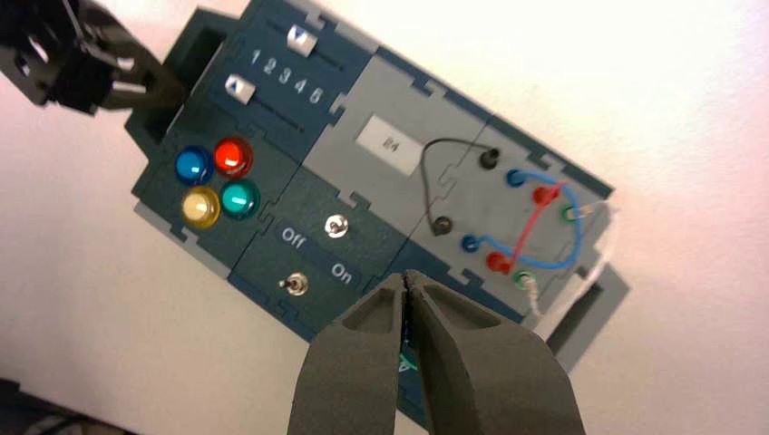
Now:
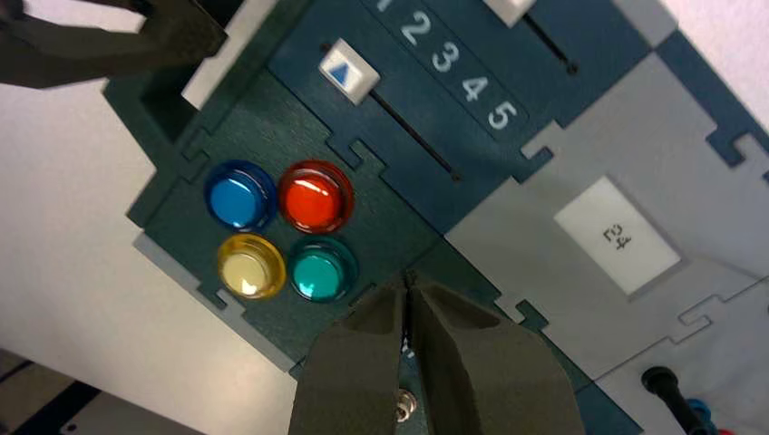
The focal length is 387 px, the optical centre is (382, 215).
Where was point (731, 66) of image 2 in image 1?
[495, 101]
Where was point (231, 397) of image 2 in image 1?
[216, 402]
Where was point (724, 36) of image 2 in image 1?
[485, 87]
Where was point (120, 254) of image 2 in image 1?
[138, 285]
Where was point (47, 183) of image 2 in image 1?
[94, 240]
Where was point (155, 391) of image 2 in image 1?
[154, 408]
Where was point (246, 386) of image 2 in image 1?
[227, 388]
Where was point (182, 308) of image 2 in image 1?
[180, 323]
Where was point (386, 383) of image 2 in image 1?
on the gripper
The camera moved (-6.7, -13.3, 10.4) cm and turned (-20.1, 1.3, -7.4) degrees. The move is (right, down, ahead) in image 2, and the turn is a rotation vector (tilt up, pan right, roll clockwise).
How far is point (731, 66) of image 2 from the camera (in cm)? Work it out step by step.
In image 1: (495, 101)
Lens distortion: small
With the camera's turn undone = (495, 101) rotated by (20.1, -1.3, 7.4) degrees = (531, -50)
Parallax in x = 531 - 731 = -200 px
Pixels from centre = 531 - 382 = 149 px
Depth = (focal length * move right - pixels from centre * move ahead) / parallax = (387 * (-6.7) - 149 * 10.4) / (-200) = (-2592.9 - 1549.6) / (-200) = -4142.5 / (-200) = 20.7 cm
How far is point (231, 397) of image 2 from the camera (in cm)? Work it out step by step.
In image 1: (216, 402)
Lens distortion: small
With the camera's turn undone = (216, 402) rotated by (20.1, -1.3, 7.4) degrees = (208, 234)
Parallax in y = 234 - 397 = -163 px
Pixels from centre = 234 - 215 = 19 px
Depth = (focal length * move down - pixels from centre * move ahead) / parallax = (387 * (-13.3) - 19 * 10.4) / (-163) = (-5147.1 - 197.6) / (-163) = -5344.7 / (-163) = 32.8 cm
